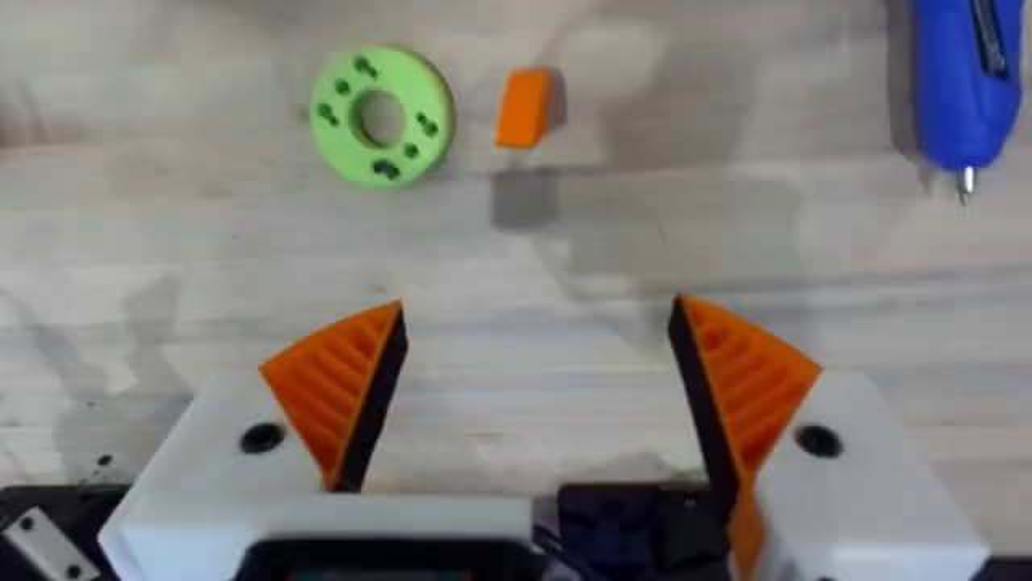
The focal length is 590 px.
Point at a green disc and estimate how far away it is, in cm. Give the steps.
Location: (384, 70)
Endpoints: (371, 45), (391, 186)
Span in the image = sqrt((391 - 371)^2 + (186 - 45)^2) = 142 px
Physical span ≈ 8.6 cm
Depth = focal length * physical span / span in the image = 590 * 8.6 / 142 = 35.7 cm
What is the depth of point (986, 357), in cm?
39.6
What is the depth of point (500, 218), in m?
0.403
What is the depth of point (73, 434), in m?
0.499
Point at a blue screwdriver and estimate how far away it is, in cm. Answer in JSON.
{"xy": [965, 29], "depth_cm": 30.7}
